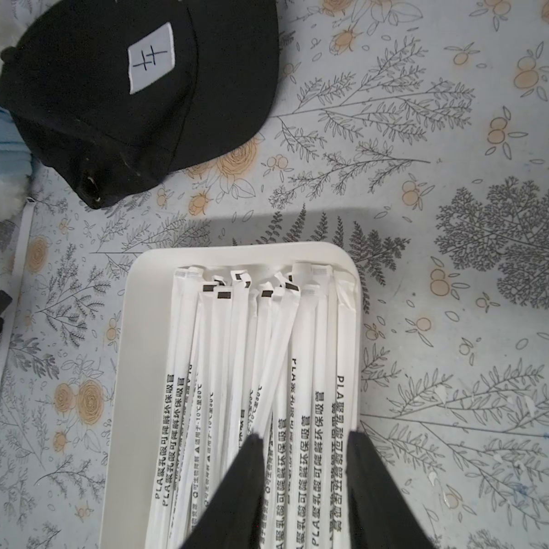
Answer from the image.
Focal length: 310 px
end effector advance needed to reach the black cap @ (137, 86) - 9.6 inches
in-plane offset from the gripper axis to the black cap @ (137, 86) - 5.8 inches to the left and 4.1 inches up
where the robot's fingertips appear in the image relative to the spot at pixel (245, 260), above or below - below
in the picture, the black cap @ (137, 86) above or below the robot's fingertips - above
